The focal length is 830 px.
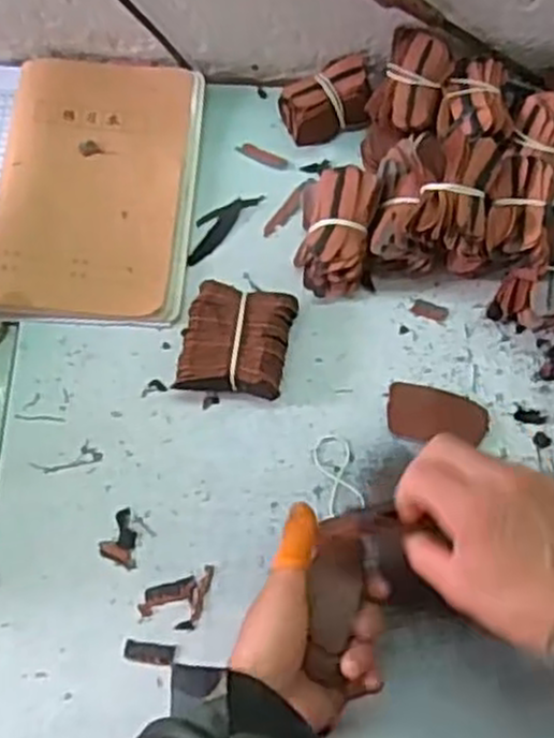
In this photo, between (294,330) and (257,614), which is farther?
(294,330)

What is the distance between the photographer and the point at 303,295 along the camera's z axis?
2.007ft

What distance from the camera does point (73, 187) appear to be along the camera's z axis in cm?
62.6

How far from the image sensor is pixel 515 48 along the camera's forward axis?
614 millimetres

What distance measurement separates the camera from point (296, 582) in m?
0.49

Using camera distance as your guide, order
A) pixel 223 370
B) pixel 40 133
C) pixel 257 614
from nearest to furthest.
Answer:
pixel 257 614 < pixel 223 370 < pixel 40 133

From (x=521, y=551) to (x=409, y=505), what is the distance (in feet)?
0.22

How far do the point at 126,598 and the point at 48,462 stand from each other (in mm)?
106

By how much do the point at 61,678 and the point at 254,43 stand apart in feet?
1.53

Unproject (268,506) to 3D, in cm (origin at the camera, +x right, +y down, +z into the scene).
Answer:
(-0.5, 9.3, 57.5)

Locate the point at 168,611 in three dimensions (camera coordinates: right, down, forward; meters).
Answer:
(-0.070, 0.158, 0.560)

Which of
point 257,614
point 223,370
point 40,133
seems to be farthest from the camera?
point 40,133

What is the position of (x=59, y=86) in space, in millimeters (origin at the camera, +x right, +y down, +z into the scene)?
(-166, -218, 644)

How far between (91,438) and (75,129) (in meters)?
0.23

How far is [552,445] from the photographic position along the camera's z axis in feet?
1.90

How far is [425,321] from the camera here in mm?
609

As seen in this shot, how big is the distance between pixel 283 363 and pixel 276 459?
0.07 meters

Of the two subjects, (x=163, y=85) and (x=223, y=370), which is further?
(x=163, y=85)

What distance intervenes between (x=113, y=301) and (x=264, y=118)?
0.625 feet

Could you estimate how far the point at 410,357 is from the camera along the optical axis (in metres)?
0.60

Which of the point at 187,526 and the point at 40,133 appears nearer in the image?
the point at 187,526

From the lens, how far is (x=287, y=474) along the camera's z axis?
22.85 inches

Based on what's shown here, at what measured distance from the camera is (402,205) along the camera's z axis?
1.922 ft
